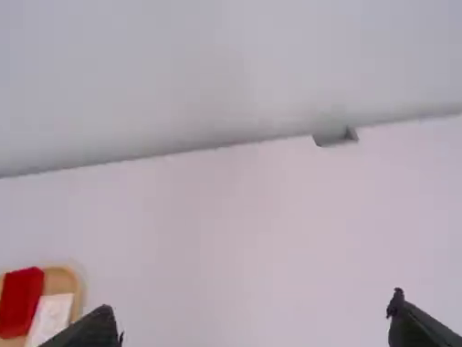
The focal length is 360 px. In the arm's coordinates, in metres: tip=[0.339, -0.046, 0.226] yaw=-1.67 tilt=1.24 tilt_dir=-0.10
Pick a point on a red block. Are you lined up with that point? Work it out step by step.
Red block: at (20, 302)
Where the gripper would land if lowered straight down: below the image
Offset right in the image ≈ -0.235 m
Offset up in the image ≈ 0.129 m
Image right, in the arm's axes = (cos(yaw), sin(yaw)) = (cos(-1.67), sin(-1.67)) = (-0.099, -0.995)
Image up, in the arm's axes = (-sin(yaw), cos(yaw)) = (0.995, -0.099)
Move = offset right * image right + offset up * image up = -0.235 * (-0.099, -0.995) + 0.129 * (0.995, -0.099) = (0.152, 0.221) m
Goal = tip + move = (0.339, -0.046) + (0.152, 0.221) = (0.491, 0.175) m
Distance to move = sqrt(0.152^2 + 0.221^2) = 0.268 m
Lined up (within 0.02 m)? 0.268 >= 0.02, so no
